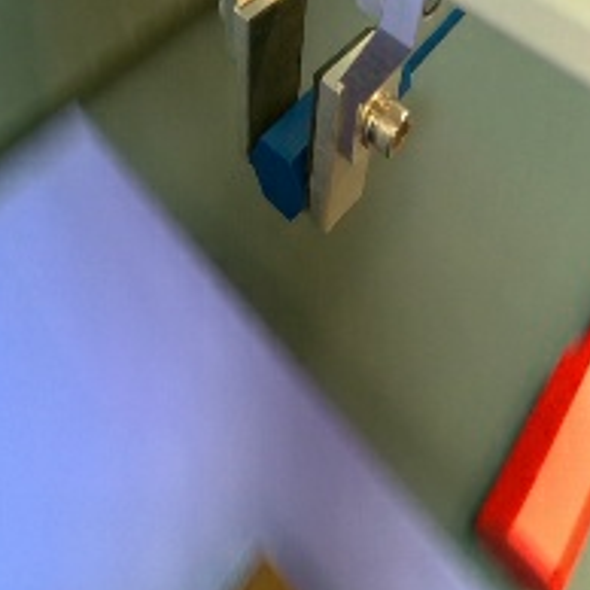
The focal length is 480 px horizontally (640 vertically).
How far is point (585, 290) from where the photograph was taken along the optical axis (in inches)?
6.90

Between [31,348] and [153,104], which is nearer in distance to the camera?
[31,348]

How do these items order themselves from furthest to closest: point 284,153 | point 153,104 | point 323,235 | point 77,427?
point 153,104 > point 323,235 > point 284,153 > point 77,427

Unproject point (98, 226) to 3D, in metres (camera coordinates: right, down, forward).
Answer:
(-0.049, -0.013, 0.115)

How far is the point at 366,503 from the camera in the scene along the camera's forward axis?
0.296 feet

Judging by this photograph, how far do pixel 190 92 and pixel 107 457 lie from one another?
6.14 inches

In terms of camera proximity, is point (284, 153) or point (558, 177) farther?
point (558, 177)

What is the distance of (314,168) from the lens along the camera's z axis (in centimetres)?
12.9

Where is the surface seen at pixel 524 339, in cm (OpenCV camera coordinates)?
(7.8, 1.1, 16.7)

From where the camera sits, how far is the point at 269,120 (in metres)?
0.146

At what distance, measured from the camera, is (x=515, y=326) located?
0.169 meters

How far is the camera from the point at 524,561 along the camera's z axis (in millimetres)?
123

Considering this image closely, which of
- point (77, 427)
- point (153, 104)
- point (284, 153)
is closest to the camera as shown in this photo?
point (77, 427)

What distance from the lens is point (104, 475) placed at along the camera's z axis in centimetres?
9.1

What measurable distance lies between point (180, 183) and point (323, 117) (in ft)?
0.307

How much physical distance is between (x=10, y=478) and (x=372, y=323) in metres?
0.115

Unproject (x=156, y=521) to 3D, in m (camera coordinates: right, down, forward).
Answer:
(-0.025, 0.031, 0.088)

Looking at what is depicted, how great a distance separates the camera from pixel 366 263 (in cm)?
17.8

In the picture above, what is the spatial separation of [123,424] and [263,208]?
106 millimetres

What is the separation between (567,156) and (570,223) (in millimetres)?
28

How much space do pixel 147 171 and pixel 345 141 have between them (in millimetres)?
108

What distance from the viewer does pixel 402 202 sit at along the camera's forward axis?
0.626 ft

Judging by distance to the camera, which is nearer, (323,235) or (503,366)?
(503,366)
